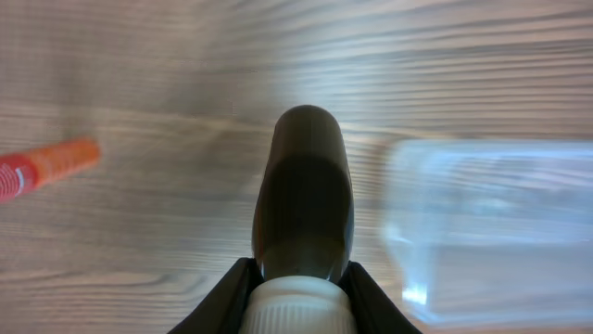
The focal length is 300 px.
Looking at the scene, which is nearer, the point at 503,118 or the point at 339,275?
the point at 339,275

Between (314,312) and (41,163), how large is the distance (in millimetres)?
226

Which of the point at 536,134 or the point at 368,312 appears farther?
the point at 536,134

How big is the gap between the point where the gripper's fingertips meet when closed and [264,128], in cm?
19.3

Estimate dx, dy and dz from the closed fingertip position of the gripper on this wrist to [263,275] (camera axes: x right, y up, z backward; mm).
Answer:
(-8, 5, 16)

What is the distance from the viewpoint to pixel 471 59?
0.272 metres

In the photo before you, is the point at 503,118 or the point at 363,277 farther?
the point at 503,118

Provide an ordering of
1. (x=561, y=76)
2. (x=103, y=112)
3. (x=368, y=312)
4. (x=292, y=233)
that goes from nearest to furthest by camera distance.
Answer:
(x=368, y=312) → (x=292, y=233) → (x=103, y=112) → (x=561, y=76)

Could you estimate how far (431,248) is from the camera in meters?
0.316

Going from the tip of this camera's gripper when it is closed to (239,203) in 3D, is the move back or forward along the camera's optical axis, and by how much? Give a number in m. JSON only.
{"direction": "forward", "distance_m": 0.194}

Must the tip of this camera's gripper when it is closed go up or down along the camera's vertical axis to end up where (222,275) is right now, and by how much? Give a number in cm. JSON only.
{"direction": "down", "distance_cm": 7.5}

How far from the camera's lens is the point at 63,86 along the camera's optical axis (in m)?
0.253

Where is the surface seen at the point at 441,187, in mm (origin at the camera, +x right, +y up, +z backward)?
(144, -20, -301)

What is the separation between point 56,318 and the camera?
0.305 m

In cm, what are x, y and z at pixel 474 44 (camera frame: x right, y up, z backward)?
(16.0, 11.2, -26.9)

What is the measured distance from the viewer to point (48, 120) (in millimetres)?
259

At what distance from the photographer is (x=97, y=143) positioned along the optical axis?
0.266 meters

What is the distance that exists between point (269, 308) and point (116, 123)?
260mm

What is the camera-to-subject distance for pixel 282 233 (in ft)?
0.277

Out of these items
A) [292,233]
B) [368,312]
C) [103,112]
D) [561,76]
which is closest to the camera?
[368,312]

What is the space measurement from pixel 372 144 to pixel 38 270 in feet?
1.137

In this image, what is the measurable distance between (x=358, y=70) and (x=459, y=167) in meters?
0.139

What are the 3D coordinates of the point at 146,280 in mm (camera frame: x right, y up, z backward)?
(-153, -114, -302)

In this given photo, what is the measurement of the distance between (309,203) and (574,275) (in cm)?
41.3

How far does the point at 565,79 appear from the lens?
283mm

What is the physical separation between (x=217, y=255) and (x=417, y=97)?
0.245 m

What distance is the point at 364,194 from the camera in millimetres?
296
